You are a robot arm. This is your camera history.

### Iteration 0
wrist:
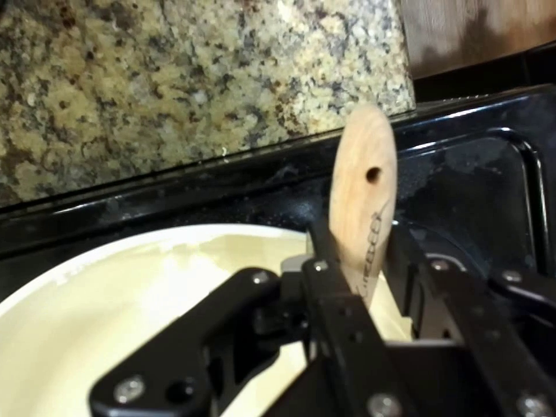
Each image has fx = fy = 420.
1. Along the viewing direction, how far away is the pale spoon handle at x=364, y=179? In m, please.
0.143 m

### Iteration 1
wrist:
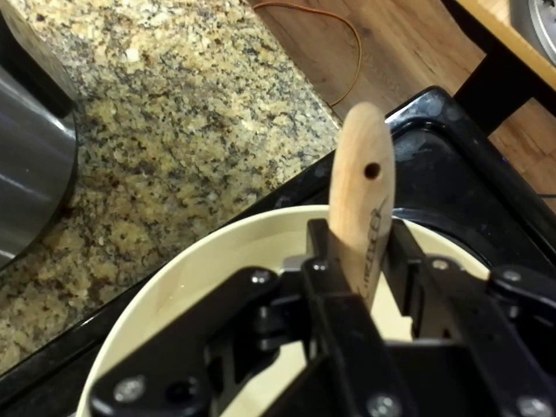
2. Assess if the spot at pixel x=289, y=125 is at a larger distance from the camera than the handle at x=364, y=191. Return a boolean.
True
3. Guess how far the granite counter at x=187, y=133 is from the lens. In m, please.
0.408 m
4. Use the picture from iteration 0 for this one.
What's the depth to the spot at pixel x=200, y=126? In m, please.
0.284 m
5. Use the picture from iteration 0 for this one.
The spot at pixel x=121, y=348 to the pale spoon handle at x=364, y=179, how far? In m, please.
0.178 m
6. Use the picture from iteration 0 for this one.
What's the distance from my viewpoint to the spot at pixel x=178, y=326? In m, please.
0.099 m
